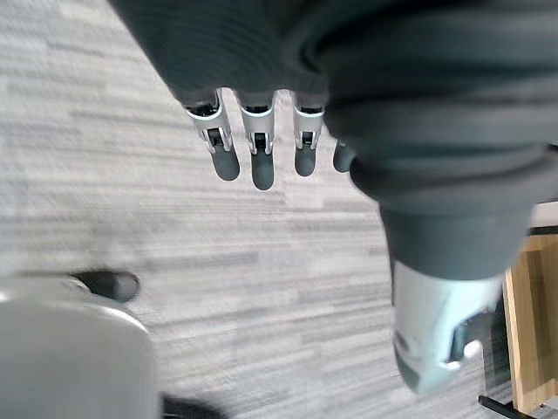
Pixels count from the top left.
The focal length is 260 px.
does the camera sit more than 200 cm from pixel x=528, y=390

no

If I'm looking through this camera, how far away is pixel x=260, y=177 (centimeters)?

17 cm

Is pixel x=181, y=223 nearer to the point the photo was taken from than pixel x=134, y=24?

no

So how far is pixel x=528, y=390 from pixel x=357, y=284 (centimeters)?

65 cm

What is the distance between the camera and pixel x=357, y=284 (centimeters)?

69 cm

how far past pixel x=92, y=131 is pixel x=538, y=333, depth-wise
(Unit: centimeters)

34 cm

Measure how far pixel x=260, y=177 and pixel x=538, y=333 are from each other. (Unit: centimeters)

110 cm

